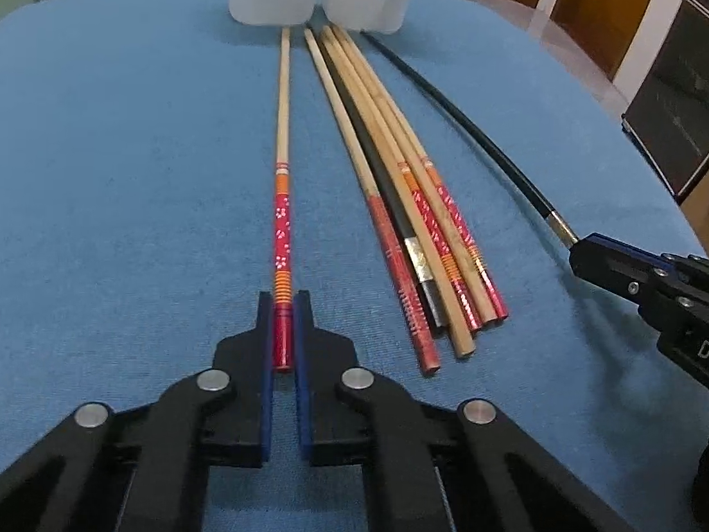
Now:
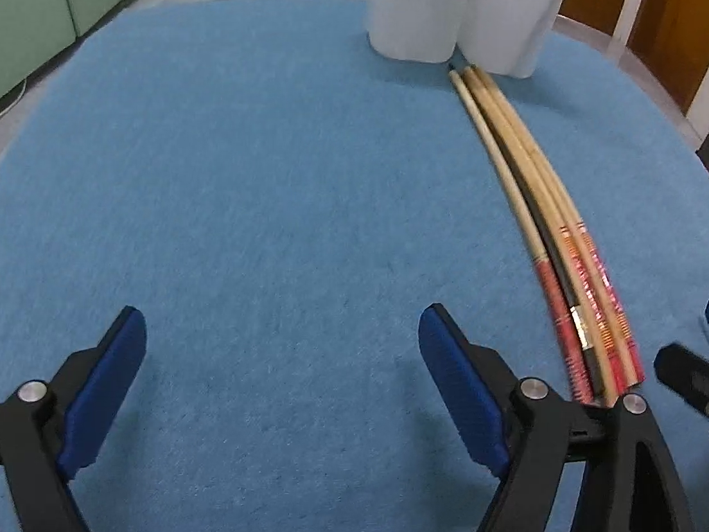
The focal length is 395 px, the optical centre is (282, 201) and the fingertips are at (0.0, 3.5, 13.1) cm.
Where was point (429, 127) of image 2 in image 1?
[277, 82]
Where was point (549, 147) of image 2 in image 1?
[405, 92]
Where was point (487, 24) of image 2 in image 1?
out of view
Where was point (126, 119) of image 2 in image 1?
[6, 110]
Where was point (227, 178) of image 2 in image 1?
[93, 156]
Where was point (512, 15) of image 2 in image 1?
out of view
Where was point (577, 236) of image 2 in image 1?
[420, 171]
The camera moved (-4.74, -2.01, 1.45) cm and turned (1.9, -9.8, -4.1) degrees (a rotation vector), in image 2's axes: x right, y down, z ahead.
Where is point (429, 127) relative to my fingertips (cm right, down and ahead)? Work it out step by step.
In image 1: (277, 82)
Lens distortion: too large to triangulate
Depth ~ 21.2 cm
Right of the camera ~ 8.4 cm
Down from the camera ~ -4.2 cm
Offset = (right, down, depth) - fingertips = (8.4, -4.2, 21.2) - (0.0, 3.5, 13.1) = (8.4, -7.7, 8.1) cm
Would closing now pinch that exact spot? no
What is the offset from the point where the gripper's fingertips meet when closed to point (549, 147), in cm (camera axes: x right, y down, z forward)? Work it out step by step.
In image 1: (405, 92)
Lens distortion: too large to triangulate
Depth ~ 20.5 cm
Right of the camera ~ 16.8 cm
Down from the camera ~ -3.4 cm
Offset = (right, down, depth) - fingertips = (16.8, -3.4, 20.5) - (0.0, 3.5, 13.1) = (16.8, -6.9, 7.4) cm
Would closing now pinch that exact spot? no
